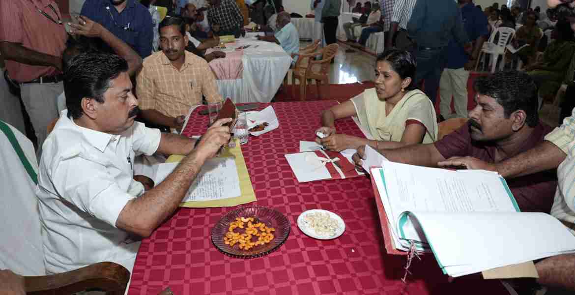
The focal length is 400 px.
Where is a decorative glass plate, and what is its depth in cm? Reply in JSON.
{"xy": [263, 217], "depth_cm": 109.5}
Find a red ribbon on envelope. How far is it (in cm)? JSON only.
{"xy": [340, 163], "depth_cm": 136.7}
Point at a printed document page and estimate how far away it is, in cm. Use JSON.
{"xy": [208, 180], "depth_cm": 126.9}
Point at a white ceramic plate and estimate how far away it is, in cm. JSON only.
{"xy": [313, 231], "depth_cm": 103.4}
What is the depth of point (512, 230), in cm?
77.7
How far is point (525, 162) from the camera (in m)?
1.184
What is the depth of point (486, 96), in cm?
127.4
